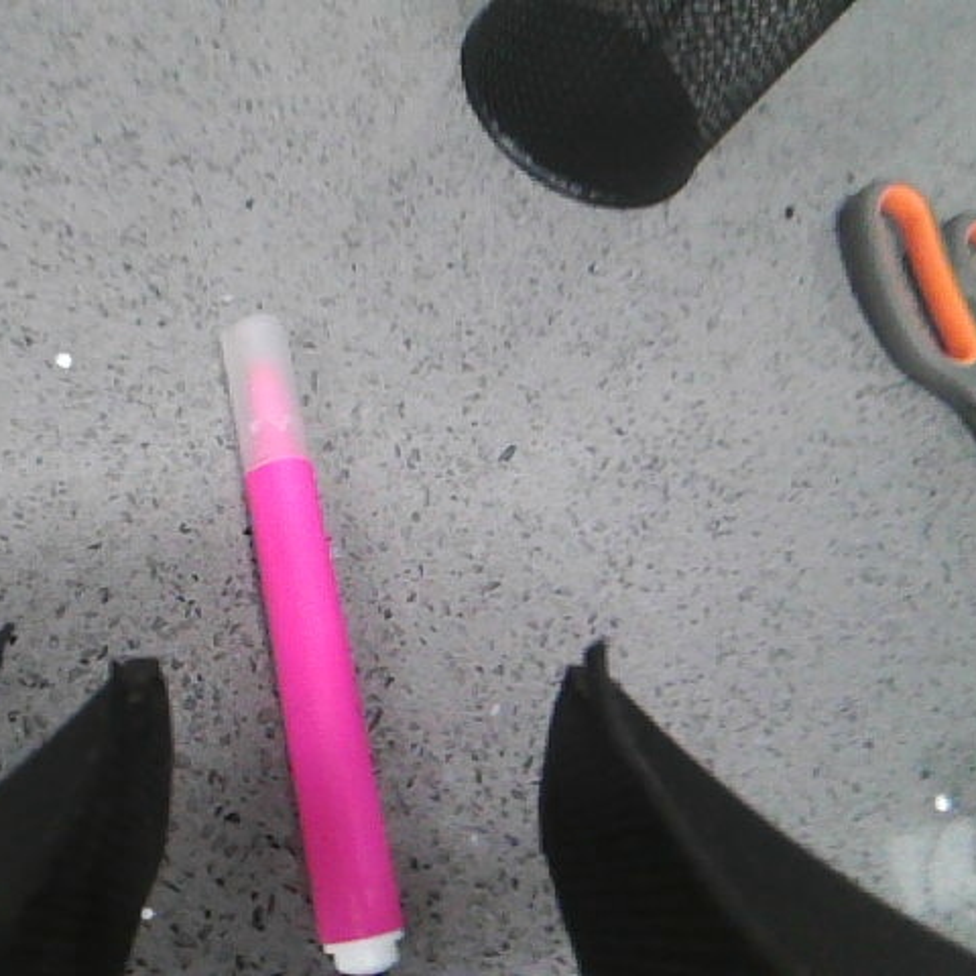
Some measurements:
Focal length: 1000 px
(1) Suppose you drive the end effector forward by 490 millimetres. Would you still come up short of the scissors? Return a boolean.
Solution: false
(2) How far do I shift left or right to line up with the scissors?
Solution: 182 millimetres right or so.
